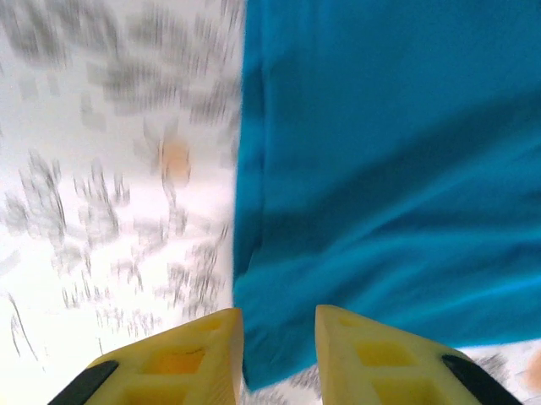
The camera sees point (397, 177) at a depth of 14.6 cm.
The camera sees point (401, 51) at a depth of 13.1 cm.
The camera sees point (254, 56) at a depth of 12.6 cm.
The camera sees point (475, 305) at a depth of 17.2 cm.
